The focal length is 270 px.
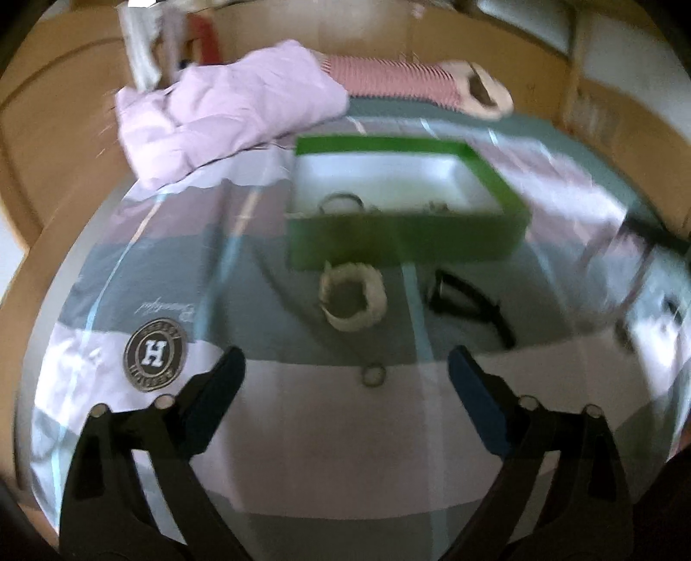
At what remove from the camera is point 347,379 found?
0.202 meters

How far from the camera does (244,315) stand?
236 millimetres

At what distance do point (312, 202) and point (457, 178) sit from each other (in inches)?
9.67

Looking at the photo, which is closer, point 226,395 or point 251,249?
point 226,395

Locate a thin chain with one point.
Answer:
(372, 375)

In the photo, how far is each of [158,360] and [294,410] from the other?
0.142 metres

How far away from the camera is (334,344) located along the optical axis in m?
0.222

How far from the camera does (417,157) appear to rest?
387 mm

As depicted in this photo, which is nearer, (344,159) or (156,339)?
(156,339)

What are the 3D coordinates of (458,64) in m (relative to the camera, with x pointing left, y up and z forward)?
(-0.462, 0.855, 0.756)

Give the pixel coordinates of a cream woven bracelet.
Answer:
[352, 297]

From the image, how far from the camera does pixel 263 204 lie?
0.350 m

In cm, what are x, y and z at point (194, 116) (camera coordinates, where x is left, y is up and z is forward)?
(31.1, 32.5, 40.9)

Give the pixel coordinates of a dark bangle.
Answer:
(340,202)

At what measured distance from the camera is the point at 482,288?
0.264 m

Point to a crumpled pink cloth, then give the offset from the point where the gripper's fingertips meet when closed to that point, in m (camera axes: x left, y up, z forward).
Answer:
[224,113], offset (0.240, 0.354, 0.286)

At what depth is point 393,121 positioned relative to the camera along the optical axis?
60.8cm

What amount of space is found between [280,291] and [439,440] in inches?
7.77

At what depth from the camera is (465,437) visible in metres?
0.167

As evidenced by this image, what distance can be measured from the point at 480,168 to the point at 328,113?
0.395 metres

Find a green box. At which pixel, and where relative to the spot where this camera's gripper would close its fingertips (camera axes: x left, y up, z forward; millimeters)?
[401, 241], offset (-55, 67, 125)

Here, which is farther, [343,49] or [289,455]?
[343,49]
